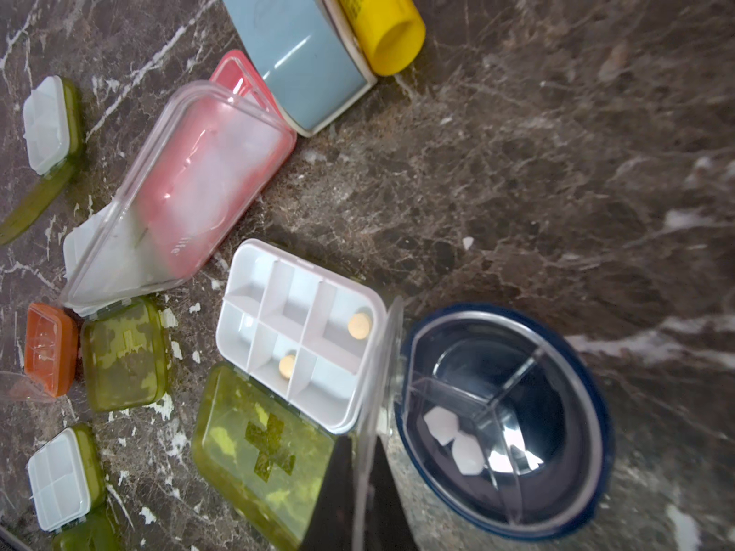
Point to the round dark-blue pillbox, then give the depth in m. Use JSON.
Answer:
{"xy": [504, 458], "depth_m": 0.115}

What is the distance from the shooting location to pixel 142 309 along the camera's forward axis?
22.5 cm

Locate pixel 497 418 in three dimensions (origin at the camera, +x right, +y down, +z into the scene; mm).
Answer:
(48, 49, 116)

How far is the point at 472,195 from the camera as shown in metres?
0.132

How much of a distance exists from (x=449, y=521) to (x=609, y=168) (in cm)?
14.7

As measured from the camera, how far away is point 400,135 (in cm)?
14.5

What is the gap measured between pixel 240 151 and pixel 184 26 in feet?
0.493

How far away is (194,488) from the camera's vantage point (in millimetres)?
206

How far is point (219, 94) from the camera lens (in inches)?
3.97

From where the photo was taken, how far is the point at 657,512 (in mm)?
109

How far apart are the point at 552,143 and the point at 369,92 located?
84 mm

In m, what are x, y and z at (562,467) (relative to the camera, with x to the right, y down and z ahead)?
(0.065, 0.060, 0.106)

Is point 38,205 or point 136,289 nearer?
point 136,289

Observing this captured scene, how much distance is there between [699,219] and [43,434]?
50.7 centimetres

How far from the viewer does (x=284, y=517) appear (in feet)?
0.568

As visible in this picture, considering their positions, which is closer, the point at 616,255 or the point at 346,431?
the point at 616,255

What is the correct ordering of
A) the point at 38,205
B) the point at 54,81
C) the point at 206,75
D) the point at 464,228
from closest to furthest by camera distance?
the point at 464,228 → the point at 206,75 → the point at 38,205 → the point at 54,81

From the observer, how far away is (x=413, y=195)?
5.61 inches
